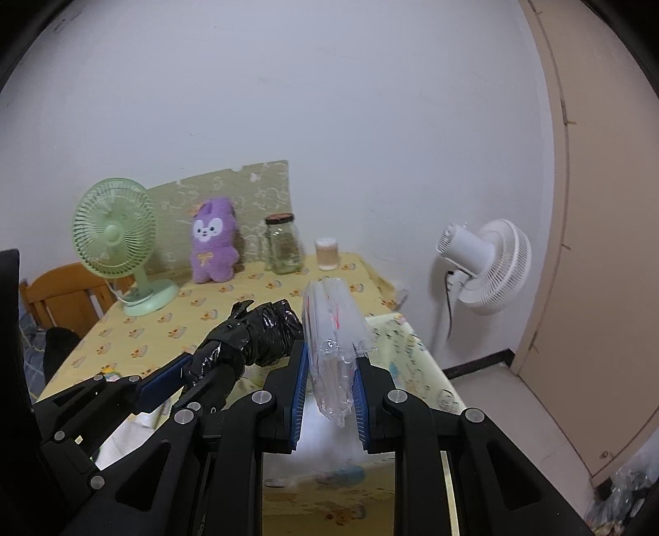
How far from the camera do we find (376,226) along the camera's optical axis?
0.731 metres

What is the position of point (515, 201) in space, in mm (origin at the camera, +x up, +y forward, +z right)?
(313, 729, 712)

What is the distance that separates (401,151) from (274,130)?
362mm

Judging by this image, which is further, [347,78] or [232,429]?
[347,78]

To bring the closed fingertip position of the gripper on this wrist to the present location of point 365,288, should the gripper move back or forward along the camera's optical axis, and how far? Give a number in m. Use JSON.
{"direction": "forward", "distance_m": 0.400}

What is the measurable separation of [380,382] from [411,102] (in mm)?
778

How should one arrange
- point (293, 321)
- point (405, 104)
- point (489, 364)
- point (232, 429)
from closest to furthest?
point (232, 429) < point (293, 321) < point (405, 104) < point (489, 364)

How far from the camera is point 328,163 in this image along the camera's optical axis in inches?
25.17

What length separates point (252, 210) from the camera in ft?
2.199

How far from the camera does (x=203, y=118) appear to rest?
0.531m

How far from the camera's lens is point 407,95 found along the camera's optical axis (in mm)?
563

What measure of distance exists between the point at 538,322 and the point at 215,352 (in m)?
1.303

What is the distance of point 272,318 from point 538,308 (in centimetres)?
124.7

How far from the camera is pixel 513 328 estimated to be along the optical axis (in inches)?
40.02

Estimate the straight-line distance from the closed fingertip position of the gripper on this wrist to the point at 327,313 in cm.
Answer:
2.4

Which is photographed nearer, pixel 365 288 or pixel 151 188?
pixel 365 288

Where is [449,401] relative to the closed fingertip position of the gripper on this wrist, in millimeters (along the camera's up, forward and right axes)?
(-49, 26, 88)

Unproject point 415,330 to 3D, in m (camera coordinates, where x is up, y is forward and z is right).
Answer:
(-0.177, 0.925, 0.338)

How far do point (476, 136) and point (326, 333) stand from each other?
863 millimetres

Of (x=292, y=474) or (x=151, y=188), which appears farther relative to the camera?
(x=151, y=188)

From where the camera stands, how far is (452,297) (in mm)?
684

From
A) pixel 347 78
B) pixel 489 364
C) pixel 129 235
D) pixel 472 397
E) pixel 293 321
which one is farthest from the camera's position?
pixel 489 364

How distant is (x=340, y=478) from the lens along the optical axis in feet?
0.380

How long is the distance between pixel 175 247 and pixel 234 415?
767mm

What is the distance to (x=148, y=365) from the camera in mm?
336

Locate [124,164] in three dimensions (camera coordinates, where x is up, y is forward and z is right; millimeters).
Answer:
(369, 531, -630)

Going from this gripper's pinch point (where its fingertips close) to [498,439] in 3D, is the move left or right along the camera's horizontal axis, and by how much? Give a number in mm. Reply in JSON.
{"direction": "right", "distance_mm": 50}
